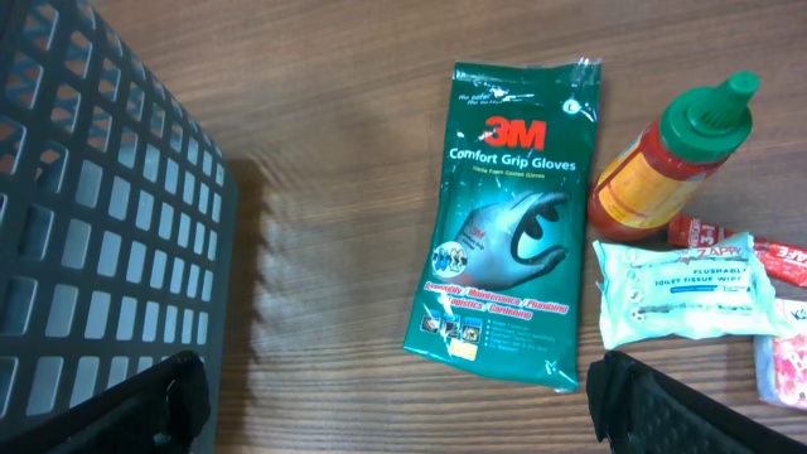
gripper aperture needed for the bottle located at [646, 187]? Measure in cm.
About 4.3 cm.

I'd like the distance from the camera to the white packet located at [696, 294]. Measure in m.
Its depth is about 0.296 m.

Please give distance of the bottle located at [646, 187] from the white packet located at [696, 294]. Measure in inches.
The distance is about 3.9 in.

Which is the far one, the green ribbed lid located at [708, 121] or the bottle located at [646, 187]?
The bottle is deeper.

